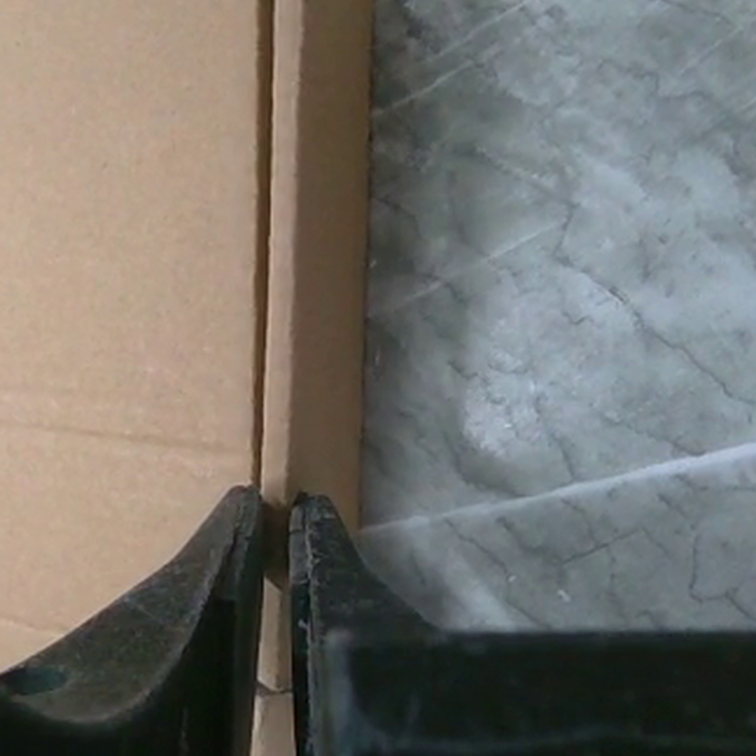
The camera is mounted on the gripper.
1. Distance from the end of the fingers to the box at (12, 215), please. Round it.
The gap between the jaw tips and the box at (12, 215) is about 3 inches.
